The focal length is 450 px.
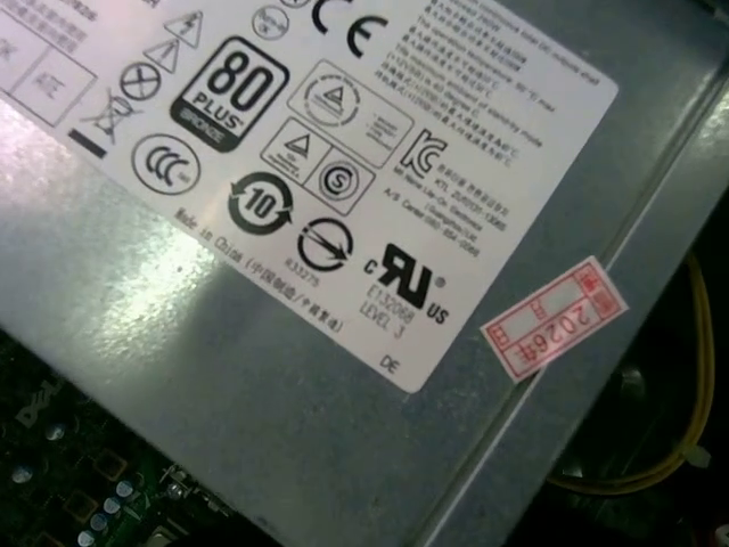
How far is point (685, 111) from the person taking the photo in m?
0.052

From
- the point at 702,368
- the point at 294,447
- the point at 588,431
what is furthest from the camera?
the point at 588,431

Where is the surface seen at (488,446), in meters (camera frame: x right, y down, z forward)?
(0.013, 0.017, 0.046)

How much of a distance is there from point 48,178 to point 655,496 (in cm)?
23.4

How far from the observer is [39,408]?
0.180 meters

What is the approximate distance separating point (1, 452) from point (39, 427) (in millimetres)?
16

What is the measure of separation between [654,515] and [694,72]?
0.663ft

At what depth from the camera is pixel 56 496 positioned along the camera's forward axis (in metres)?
0.174

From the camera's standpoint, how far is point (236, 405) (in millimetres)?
46

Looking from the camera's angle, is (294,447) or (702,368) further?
(702,368)

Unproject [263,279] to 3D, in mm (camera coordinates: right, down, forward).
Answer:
(-11, 0, 48)

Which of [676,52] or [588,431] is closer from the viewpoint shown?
[676,52]

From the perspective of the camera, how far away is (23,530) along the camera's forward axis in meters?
0.173

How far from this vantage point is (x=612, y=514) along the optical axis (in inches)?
7.42

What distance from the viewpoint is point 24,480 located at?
0.174m

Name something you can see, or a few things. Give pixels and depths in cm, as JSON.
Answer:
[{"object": "power supply", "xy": [205, 331], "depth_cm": 4.7}]

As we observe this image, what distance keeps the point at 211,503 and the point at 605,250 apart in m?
0.178

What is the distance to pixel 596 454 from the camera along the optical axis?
197mm
